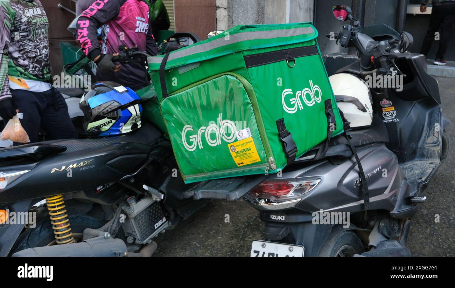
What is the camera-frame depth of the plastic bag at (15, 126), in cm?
283.0
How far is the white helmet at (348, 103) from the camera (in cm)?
264.8
